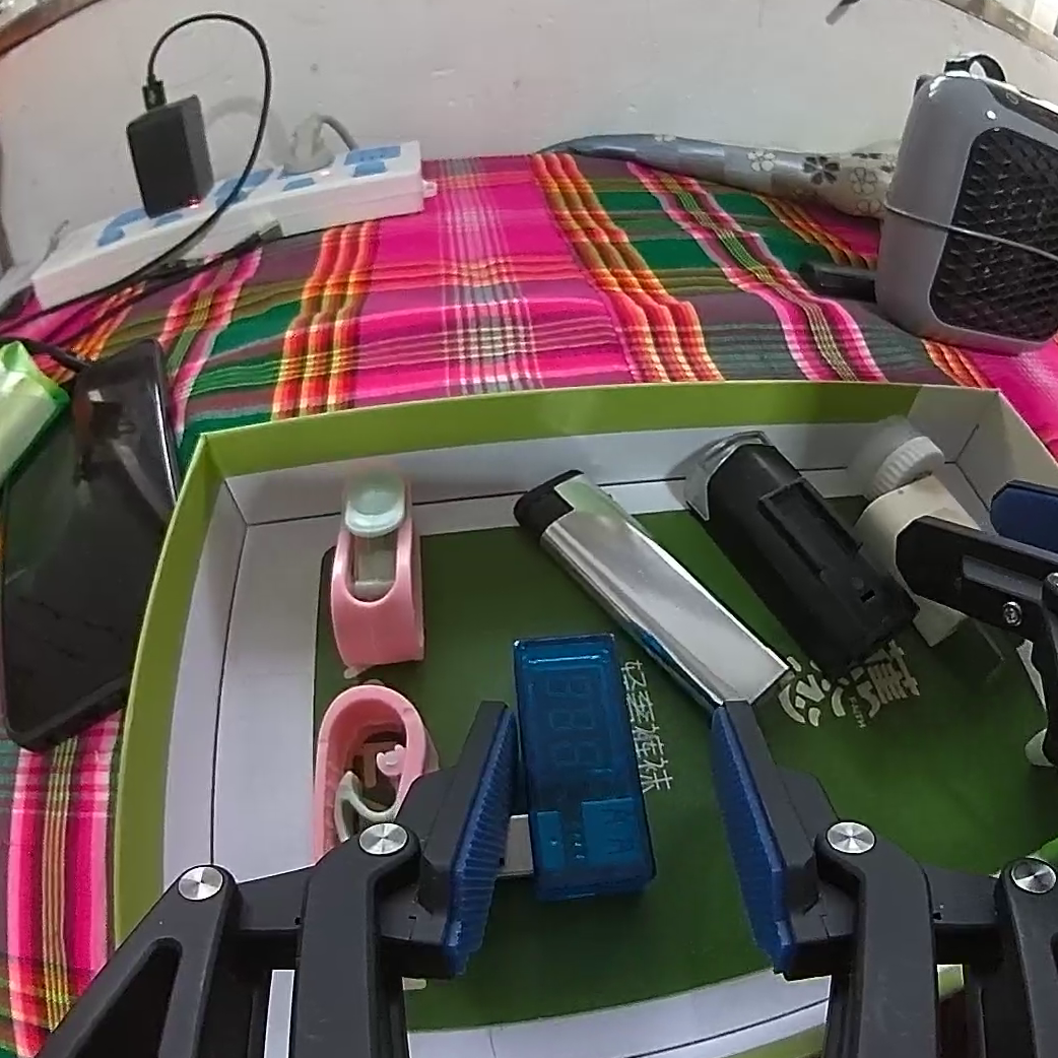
Is the blue USB meter near 586,804 narrow enough for the jaws at an opening of 10 millimeters? Answer: no
In the photo, is the shallow green-rimmed box near 586,1010 further right or further left than the black phone near 89,502? Answer: right
Is the silver lighter near 569,515 too wide for gripper fingers that max out at 9.9 millimeters? Answer: yes
